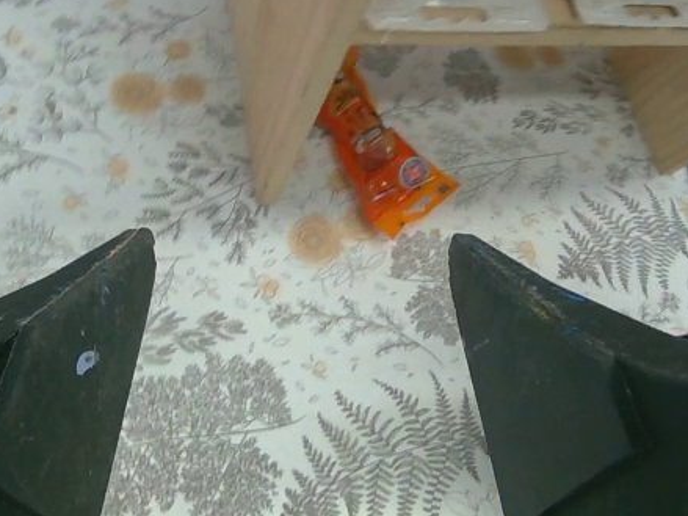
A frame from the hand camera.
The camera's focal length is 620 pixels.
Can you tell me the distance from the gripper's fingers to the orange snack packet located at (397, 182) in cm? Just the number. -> 33
